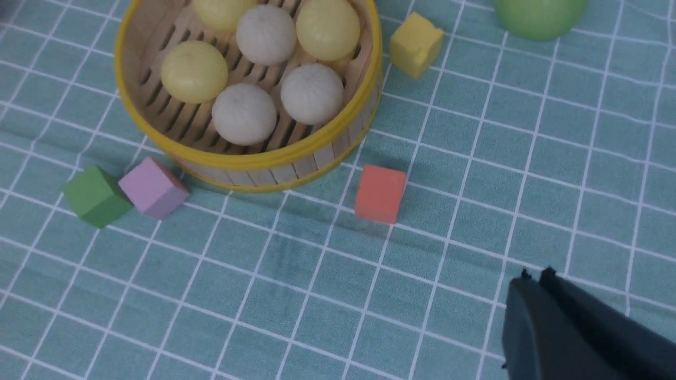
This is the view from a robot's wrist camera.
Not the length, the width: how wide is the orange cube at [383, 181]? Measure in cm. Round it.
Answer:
Around 4 cm across.
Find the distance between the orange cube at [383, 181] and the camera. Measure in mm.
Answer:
It's 393 mm away.
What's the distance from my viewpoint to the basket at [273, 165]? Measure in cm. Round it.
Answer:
The basket at [273, 165] sits about 38 cm away.
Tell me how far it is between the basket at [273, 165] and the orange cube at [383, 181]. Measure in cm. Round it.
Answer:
About 9 cm, straight-line.
